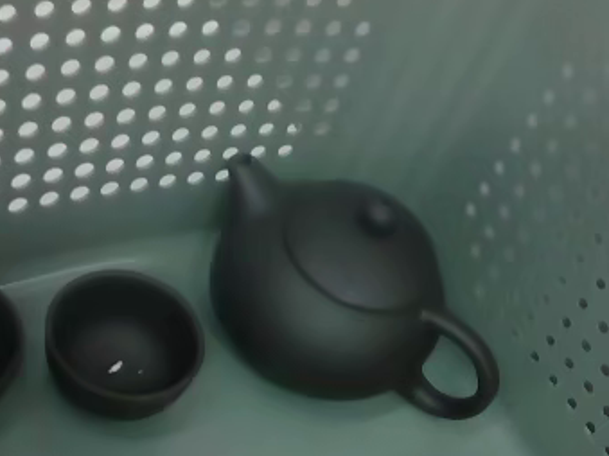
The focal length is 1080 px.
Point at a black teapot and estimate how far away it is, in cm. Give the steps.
Pixel: (326, 268)
Opposite edges: (343, 397), (377, 191)
Size in pixels = sqrt((377 - 343)^2 + (397 - 191)^2) = 209 px
Physical size ≈ 6.9 cm
Distance = focal length * physical size / size in pixels = 1080 * 6.9 / 209 = 35.7 cm
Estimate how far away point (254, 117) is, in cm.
34.9
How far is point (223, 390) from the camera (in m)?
0.35
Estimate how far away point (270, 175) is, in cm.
35.9
